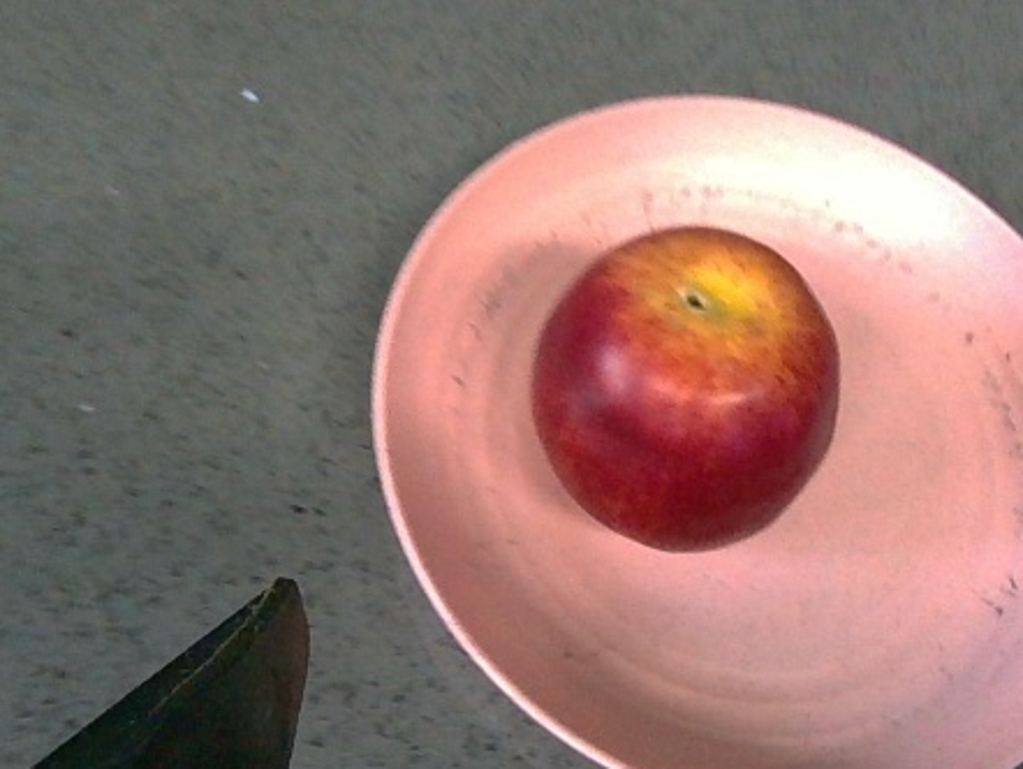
Question: Panning which way, left or right, would be a mistake if you want the apple seen at (686, 355) centred in the shot?
Answer: Left

Question: With columns numbered from the left edge, is the column shift that would bring the apple seen at (686, 355) to the centre positive or negative?
Answer: Negative

